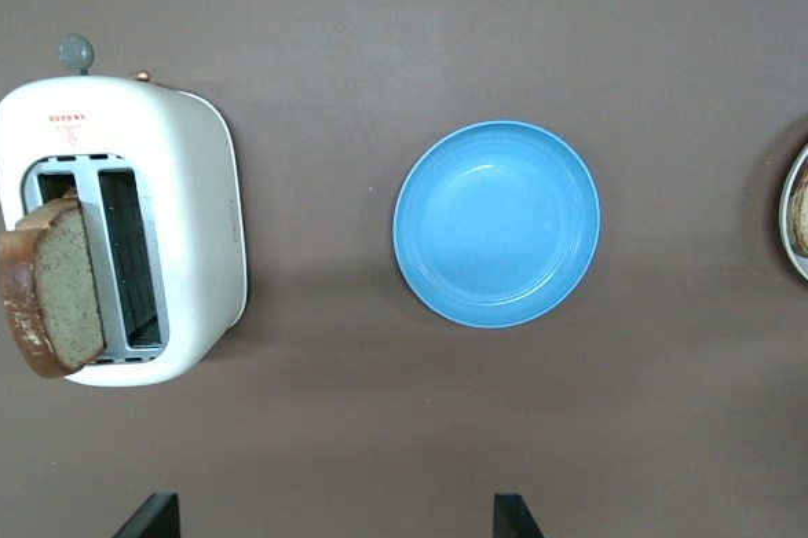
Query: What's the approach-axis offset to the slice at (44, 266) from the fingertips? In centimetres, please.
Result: Approx. 15.9 centimetres.
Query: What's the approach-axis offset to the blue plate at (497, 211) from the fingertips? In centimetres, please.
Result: Approx. 37.0 centimetres.
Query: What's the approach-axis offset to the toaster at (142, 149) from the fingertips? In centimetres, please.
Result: Approx. 20.5 centimetres.
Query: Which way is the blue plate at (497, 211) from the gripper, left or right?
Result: Looks like right.
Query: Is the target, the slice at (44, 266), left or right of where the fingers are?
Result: Easy: left.
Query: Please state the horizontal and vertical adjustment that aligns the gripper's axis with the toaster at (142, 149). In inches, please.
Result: Aligning the claw with the toaster at (142, 149) in gripper coordinates takes 5.7 inches to the left and 5.8 inches up.
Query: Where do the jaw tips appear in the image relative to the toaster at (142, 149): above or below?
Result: The jaw tips appear below the toaster at (142, 149) in the image.
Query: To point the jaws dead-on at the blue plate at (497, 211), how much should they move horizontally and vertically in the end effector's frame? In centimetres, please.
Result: Move the gripper 13.3 centimetres to the right and 12.0 centimetres up.
